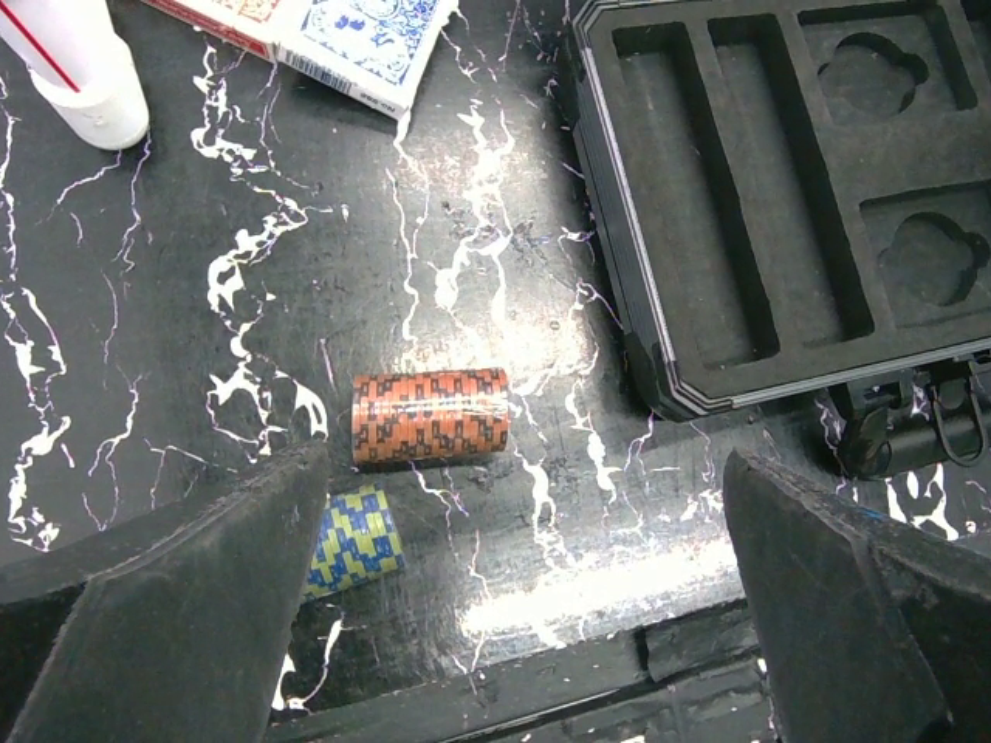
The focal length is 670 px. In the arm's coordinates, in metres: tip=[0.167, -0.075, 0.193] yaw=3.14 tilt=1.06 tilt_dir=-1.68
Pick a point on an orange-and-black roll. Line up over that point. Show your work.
Orange-and-black roll: at (428, 417)
Where the gripper would land: (455, 478)
Error right in the picture: about -0.015 m
Error up in the picture: about 0.025 m
Picture right, in the arm's axes = (cos(yaw), sin(yaw)) = (cos(3.14), sin(3.14)) = (-1.000, 0.002)
Picture up, in the arm's axes = (-sin(yaw), cos(yaw)) = (-0.002, -1.000)
Move = error right * picture right + error up * picture up = -0.015 * (-1.000, 0.002) + 0.025 * (-0.002, -1.000) = (0.015, -0.025) m
New position = tip + move = (0.167, -0.075) + (0.015, -0.025) = (0.182, -0.100) m
Length of the move = sqrt(0.015^2 + (-0.025)^2) = 0.029 m
Lined up already (within 0.02 m)? 0.029 >= 0.02, so no
